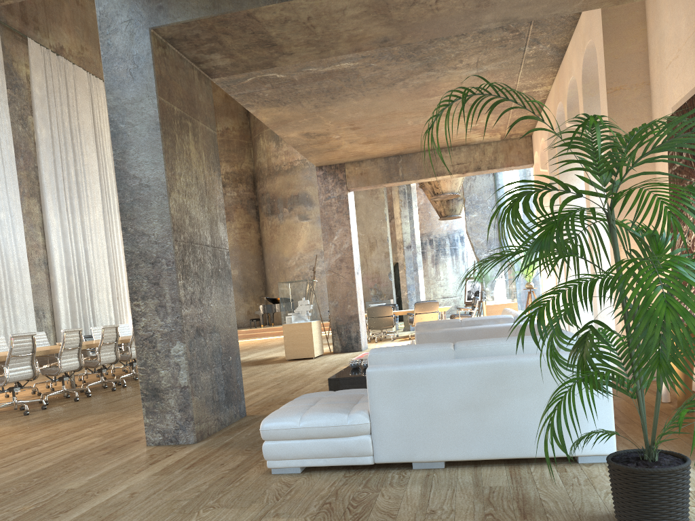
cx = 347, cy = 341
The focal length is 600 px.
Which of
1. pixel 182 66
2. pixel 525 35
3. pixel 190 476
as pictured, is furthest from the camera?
pixel 525 35

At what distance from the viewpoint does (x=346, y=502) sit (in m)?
3.04

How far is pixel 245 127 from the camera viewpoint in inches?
1095

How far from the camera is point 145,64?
15.2ft

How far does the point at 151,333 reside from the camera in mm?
4806

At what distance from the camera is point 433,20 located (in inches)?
193

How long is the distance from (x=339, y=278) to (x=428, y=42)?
6039mm

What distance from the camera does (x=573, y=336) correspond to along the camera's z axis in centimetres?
238

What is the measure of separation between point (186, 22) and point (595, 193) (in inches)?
143

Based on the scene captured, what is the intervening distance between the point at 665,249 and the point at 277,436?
2.31 m

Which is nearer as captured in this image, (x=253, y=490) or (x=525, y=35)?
(x=253, y=490)

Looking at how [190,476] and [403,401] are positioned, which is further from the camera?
[190,476]

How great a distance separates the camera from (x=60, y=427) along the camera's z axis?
6.23 meters

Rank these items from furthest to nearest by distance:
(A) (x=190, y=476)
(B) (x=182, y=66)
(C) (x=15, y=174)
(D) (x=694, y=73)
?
(C) (x=15, y=174) → (B) (x=182, y=66) → (D) (x=694, y=73) → (A) (x=190, y=476)

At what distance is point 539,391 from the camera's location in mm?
3319

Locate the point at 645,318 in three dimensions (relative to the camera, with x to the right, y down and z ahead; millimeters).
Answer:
(951, -72, 1906)

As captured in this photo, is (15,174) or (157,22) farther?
(15,174)

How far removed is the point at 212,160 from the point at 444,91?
14.1ft

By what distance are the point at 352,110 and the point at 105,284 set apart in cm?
1188

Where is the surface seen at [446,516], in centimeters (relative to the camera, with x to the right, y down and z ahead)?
(45, 80, 272)

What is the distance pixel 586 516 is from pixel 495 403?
36.3 inches

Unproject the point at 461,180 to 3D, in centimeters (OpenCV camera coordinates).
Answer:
(306, -434, 1605)

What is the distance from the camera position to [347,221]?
1216 centimetres
